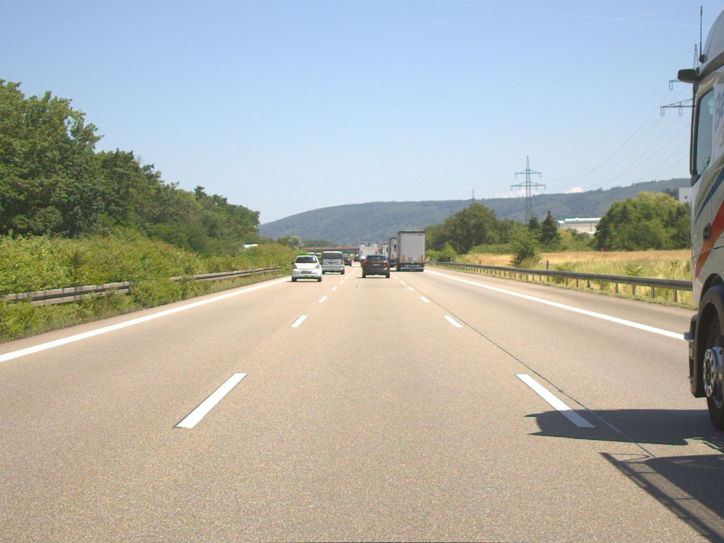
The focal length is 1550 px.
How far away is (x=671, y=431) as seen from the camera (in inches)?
534

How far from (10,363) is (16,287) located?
6.54 meters

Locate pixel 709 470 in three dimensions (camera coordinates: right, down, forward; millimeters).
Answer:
(2482, 1410, 11043)

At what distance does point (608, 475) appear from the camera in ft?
35.2

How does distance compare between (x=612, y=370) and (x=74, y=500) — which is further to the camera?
(x=612, y=370)

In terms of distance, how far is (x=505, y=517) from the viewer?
29.7 ft

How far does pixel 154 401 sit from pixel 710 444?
6.02 m

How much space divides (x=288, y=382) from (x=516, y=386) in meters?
2.70

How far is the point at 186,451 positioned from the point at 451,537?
155 inches

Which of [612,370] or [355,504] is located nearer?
[355,504]

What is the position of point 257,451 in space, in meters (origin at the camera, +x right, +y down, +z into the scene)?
(-0.81, 1.39, 12.02)

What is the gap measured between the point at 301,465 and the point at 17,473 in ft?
6.58

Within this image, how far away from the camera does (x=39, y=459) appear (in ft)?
38.1

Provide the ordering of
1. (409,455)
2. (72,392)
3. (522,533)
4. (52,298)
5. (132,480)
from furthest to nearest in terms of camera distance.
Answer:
1. (52,298)
2. (72,392)
3. (409,455)
4. (132,480)
5. (522,533)

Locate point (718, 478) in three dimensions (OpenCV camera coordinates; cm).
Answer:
(245, 141, 1063)

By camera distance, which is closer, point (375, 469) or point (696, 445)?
point (375, 469)

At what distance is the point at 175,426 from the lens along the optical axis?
13.8m

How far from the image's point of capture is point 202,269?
190 feet

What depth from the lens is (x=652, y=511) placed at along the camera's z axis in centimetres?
931

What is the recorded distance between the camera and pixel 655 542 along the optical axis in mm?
8265

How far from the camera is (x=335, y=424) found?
45.8ft

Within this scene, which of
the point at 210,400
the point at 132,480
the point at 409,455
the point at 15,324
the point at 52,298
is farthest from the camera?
the point at 52,298

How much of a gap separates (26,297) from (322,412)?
12.4 m
